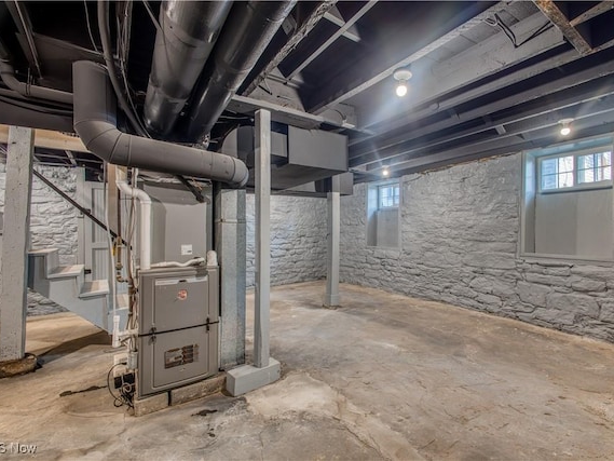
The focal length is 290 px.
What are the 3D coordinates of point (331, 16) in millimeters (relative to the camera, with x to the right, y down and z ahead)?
(126, -1046, 1432)

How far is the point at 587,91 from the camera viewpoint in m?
2.09

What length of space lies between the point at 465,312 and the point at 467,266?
0.67m

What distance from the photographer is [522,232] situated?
3601 mm

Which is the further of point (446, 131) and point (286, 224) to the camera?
point (286, 224)

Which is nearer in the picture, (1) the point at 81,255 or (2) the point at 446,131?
(2) the point at 446,131

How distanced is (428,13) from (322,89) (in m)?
0.95

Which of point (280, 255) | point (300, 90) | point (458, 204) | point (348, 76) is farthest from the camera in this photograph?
point (280, 255)

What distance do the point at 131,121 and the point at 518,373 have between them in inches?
139

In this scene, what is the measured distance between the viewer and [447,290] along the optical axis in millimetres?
4521

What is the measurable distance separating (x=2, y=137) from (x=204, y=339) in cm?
314

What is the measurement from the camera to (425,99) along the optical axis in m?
2.16

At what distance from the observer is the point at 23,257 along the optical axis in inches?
104

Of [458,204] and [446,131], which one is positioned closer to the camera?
[446,131]

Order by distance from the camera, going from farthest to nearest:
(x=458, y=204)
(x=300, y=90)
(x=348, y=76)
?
(x=458, y=204), (x=300, y=90), (x=348, y=76)

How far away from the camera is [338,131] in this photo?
3.00 meters

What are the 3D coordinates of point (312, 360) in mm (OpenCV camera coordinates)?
(58, 1175, 2665)

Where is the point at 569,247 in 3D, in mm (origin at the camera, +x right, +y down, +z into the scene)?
(3166, 208, 3372)

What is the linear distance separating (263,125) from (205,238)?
0.97 m

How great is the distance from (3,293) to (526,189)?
553 cm

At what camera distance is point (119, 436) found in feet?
5.59

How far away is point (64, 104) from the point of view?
1.96m

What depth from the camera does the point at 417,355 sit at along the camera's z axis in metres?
2.71
